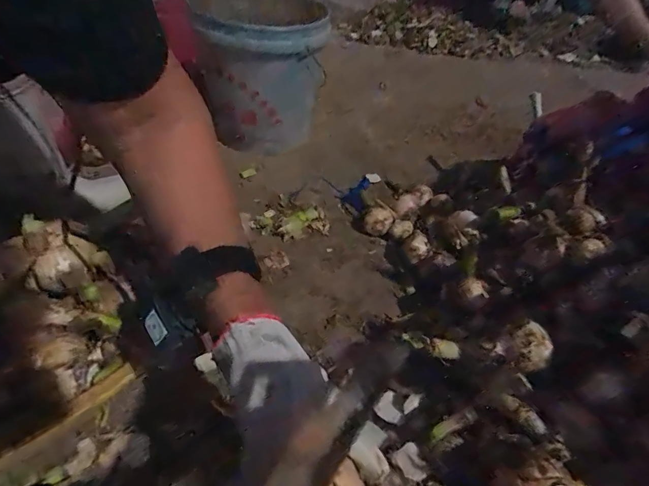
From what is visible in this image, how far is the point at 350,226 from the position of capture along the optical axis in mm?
669

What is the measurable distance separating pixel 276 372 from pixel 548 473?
0.714 ft

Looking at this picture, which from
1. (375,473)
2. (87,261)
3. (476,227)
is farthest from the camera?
(476,227)

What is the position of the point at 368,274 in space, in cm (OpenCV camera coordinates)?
(7.2, 5.0, 59.1)

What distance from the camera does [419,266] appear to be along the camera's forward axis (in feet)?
1.875

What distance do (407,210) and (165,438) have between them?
1.572 feet

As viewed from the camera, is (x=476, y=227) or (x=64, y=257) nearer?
(x=64, y=257)

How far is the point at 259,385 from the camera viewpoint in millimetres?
211

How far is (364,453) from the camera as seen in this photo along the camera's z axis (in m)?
0.211

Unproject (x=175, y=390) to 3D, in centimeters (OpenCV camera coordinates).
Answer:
(-15.9, 15.9, 41.5)

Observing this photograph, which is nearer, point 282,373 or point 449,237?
point 282,373

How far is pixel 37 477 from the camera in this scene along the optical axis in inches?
14.33

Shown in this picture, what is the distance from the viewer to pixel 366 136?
0.956 m

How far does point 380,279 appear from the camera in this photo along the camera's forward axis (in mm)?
586

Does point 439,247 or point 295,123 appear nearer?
point 439,247

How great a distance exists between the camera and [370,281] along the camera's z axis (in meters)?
0.584

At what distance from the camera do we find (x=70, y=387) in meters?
0.319

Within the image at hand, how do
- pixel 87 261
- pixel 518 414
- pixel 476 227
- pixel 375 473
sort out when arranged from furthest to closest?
pixel 476 227, pixel 87 261, pixel 518 414, pixel 375 473

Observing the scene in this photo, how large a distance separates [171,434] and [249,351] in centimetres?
24.1

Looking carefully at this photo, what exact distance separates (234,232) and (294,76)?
0.556 m

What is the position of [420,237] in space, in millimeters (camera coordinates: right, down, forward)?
(157, -10, 590)

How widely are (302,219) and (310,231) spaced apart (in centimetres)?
2.5
